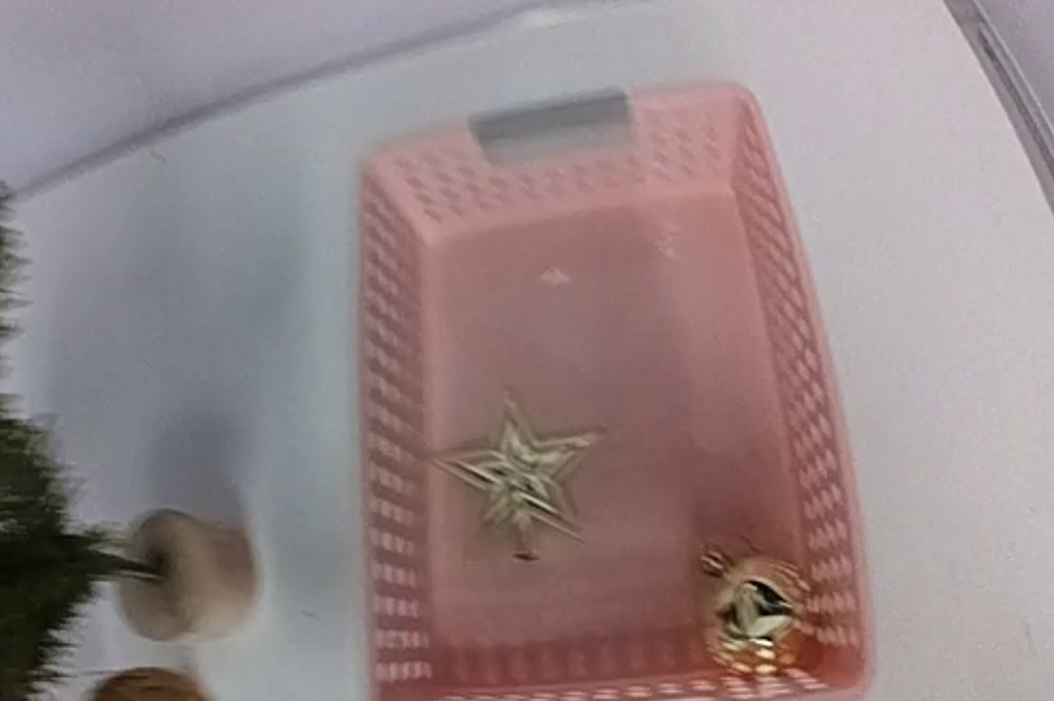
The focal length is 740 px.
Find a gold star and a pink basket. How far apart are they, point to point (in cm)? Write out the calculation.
Gold star: at (522, 471), depth ~ 39.5 cm
Pink basket: at (612, 283), depth ~ 41.0 cm
Offset across the image ~ 11.8 cm
Depth offset = 41.0 - 39.5 = 1.5 cm
Total distance = sqrt(offset across the image**2 + depth offset**2) = sqrt(11.8**2 + 1.5**2) = 11.9 cm
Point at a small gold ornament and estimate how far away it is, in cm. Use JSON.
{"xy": [755, 597], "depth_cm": 31.5}
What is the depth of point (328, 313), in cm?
46.0
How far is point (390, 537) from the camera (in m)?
0.35
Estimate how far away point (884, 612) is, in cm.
32.5
